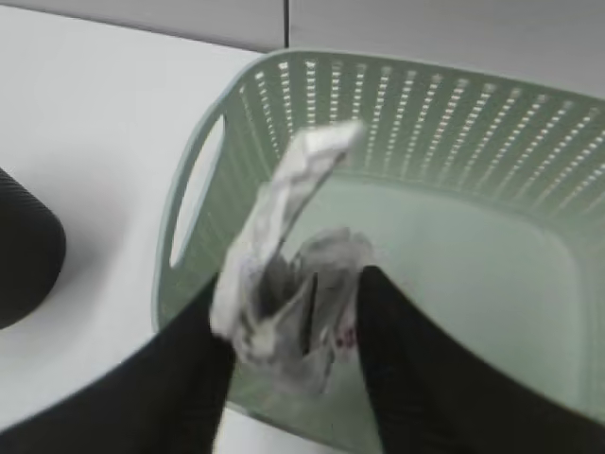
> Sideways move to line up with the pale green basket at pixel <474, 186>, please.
Centering the tool tip on the pale green basket at pixel <474, 186> calls for a sideways translation of 9.5 cm right.
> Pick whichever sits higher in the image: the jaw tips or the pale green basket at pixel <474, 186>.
The pale green basket at pixel <474, 186> is higher in the image.
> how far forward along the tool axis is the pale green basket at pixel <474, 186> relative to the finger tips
The remaining forward travel before the fingers are even with the pale green basket at pixel <474, 186> is 12.8 cm.
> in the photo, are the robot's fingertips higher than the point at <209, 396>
Yes.
